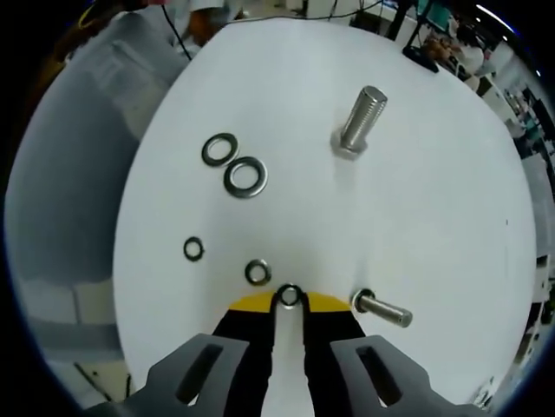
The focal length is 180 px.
[INFO] the spot at (278, 94) distance from lens: 17 cm
[INFO] depth to the spot at (301, 311): 12 cm
[INFO] depth reading for the spot at (401, 338): 11 cm
[INFO] the spot at (199, 156) distance from viewpoint: 15 cm
[INFO] the spot at (325, 158) observed depth: 15 cm
